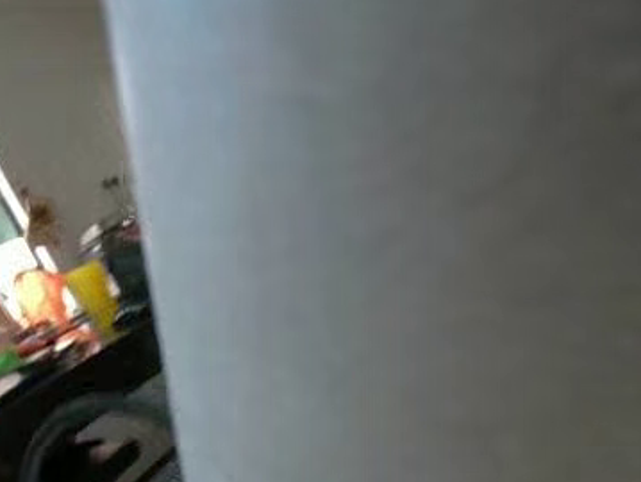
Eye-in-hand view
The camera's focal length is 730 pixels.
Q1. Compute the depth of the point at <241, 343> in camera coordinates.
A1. 51 mm.

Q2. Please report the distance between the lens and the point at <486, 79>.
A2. 42 mm.

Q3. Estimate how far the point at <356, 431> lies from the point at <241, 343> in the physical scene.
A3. 10 mm.

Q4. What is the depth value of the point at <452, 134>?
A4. 42 mm.

